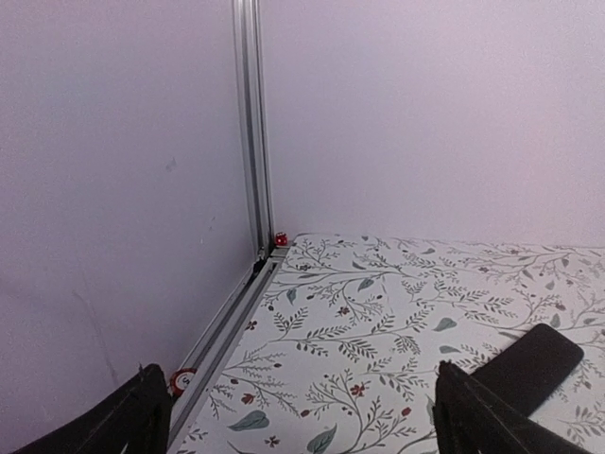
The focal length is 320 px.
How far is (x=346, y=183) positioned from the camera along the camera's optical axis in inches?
19.90

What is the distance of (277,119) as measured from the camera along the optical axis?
488 millimetres

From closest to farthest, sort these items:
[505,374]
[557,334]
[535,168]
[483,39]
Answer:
[505,374] < [557,334] < [483,39] < [535,168]

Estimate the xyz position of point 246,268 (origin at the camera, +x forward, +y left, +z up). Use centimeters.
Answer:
(52.3, 8.8, -7.4)

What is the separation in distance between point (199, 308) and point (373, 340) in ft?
0.707

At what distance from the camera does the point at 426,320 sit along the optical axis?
0.331 metres

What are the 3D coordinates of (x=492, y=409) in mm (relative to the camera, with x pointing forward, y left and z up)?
(62, -48, -47)

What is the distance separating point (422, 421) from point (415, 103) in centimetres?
40.6

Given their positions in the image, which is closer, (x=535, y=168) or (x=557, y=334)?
(x=557, y=334)

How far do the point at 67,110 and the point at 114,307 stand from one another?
0.168 meters

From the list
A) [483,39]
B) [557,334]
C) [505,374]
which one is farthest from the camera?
[483,39]

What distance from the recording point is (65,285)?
0.632 feet

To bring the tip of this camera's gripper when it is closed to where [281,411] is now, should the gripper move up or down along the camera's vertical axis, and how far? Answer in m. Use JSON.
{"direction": "down", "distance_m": 0.107}

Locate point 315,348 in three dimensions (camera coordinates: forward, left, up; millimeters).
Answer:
(309, -16, -126)

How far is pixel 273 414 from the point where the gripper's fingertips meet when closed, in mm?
182

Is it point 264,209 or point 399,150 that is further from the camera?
point 264,209

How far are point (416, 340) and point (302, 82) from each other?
386 mm

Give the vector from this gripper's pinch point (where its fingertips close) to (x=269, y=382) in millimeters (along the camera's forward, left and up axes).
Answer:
(177, 28, -95)

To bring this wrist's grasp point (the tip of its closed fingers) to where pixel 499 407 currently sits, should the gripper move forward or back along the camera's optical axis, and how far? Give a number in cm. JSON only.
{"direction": "back", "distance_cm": 3.2}

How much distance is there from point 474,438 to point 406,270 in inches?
14.78

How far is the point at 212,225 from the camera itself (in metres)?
0.412

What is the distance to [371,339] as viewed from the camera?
0.316 metres

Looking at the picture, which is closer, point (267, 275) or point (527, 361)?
point (527, 361)

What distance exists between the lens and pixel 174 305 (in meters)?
0.332

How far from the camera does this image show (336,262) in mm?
462

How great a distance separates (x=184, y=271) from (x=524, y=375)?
37.4 cm

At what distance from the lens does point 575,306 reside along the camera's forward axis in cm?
30.4
